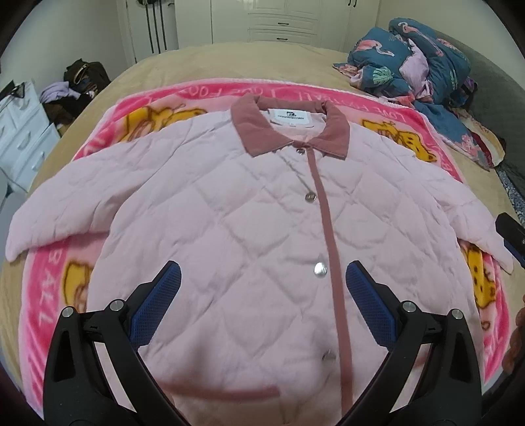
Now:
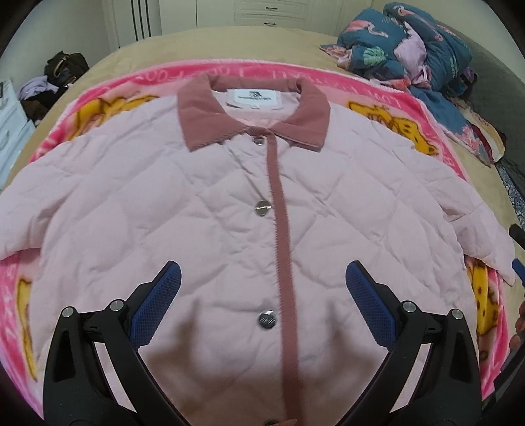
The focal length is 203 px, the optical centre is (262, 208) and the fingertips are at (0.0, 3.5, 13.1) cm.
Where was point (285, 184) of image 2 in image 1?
[324, 182]
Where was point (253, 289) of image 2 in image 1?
[309, 251]
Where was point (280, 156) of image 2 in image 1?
[317, 162]
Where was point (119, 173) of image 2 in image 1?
[192, 169]
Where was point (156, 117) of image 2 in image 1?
[215, 128]
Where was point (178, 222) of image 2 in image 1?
[250, 206]
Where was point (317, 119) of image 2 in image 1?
[341, 136]
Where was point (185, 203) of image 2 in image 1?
[254, 193]
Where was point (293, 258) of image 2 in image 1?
[334, 230]
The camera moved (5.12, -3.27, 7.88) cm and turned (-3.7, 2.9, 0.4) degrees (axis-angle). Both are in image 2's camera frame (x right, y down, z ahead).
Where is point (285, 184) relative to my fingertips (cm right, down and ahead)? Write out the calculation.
In image 1: (324, 182)
Lens distortion: too large to triangulate
Depth ≈ 20.6 cm
Right of the camera = (x - centre x) * depth / focal length = (285 - 262) * 20.6 / 203 = 2.3 cm
Down from the camera = (y - centre y) * depth / focal length = (184 - 208) * 20.6 / 203 = -2.4 cm
From the fingertips = (right, down, depth) - fingertips = (2.3, -2.4, 20.6) - (0.0, 3.5, 13.1) = (2.3, -5.9, 7.5) cm
Between the fingers? no
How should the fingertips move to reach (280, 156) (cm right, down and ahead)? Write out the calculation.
In image 1: (317, 162)
Lens distortion: too large to triangulate
Depth ≈ 22.6 cm
Right of the camera = (x - centre x) * depth / focal length = (280 - 262) * 22.6 / 203 = 2.0 cm
Down from the camera = (y - centre y) * depth / focal length = (156 - 208) * 22.6 / 203 = -5.8 cm
From the fingertips = (right, down, depth) - fingertips = (2.0, -5.8, 22.6) - (0.0, 3.5, 13.1) = (2.0, -9.3, 9.5) cm
Between the fingers? no
